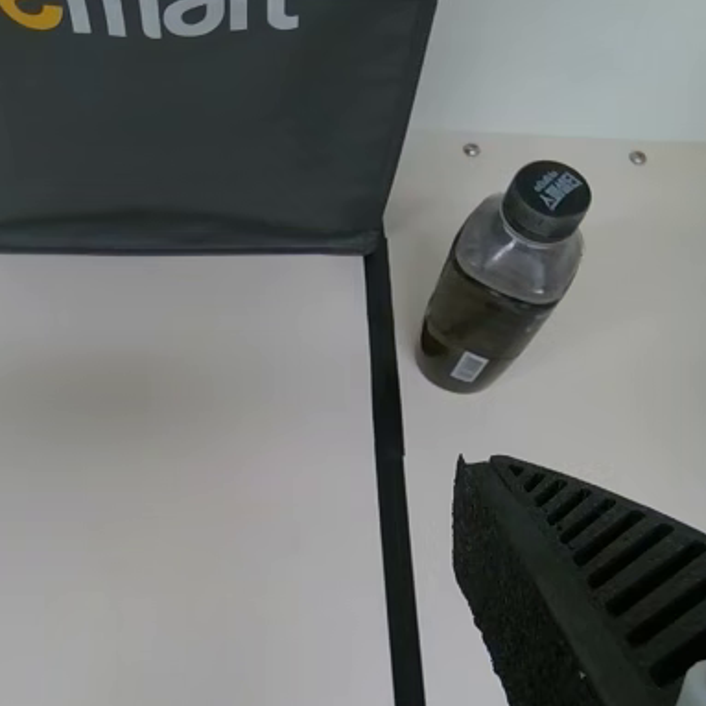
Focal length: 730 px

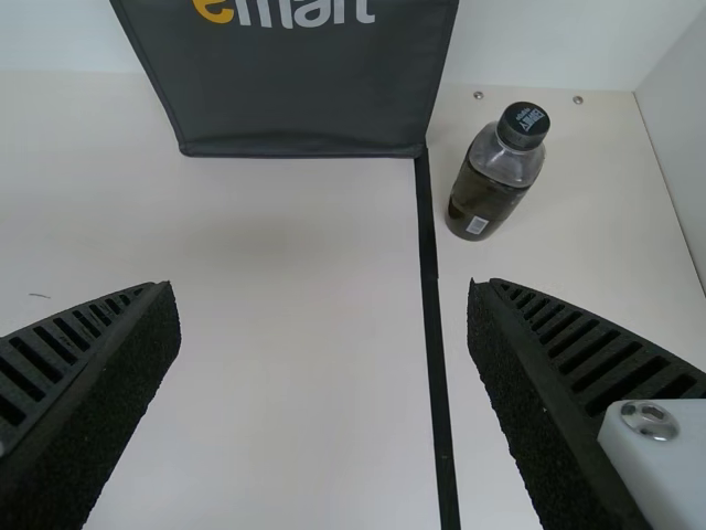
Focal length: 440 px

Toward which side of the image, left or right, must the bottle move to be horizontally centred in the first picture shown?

left

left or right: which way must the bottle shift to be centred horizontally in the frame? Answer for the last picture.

left

